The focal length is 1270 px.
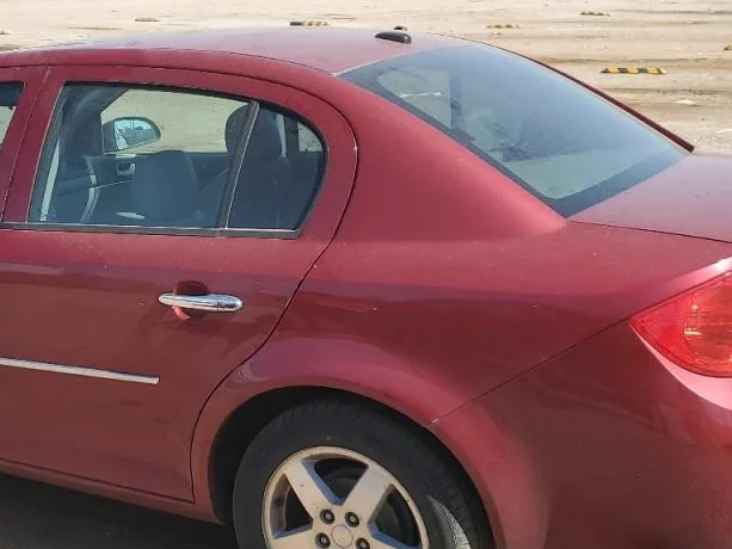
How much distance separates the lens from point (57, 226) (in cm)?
389

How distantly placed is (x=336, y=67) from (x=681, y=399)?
141 centimetres

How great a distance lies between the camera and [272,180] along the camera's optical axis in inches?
143

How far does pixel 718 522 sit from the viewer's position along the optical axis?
3.14 meters

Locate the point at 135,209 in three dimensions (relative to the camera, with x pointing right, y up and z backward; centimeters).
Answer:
(-70, 20, -385)

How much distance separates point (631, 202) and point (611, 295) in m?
0.53

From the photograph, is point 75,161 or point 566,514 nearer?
point 566,514

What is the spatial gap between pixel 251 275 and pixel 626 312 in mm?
1009

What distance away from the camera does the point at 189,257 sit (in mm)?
3601

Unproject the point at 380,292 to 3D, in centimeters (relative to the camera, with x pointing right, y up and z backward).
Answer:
(3, -5, -331)

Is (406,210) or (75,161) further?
(75,161)

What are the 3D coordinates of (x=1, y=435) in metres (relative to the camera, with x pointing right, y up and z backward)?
(-1.19, -0.52, -4.05)

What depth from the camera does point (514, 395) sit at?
10.5ft

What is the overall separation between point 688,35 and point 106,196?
24.0m

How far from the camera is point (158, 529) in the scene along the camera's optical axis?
4422 millimetres

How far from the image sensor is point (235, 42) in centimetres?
407

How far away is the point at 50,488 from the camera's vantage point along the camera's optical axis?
4.73 meters

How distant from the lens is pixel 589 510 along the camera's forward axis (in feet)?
10.5

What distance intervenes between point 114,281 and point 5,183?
0.61 metres

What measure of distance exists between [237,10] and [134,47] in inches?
1333
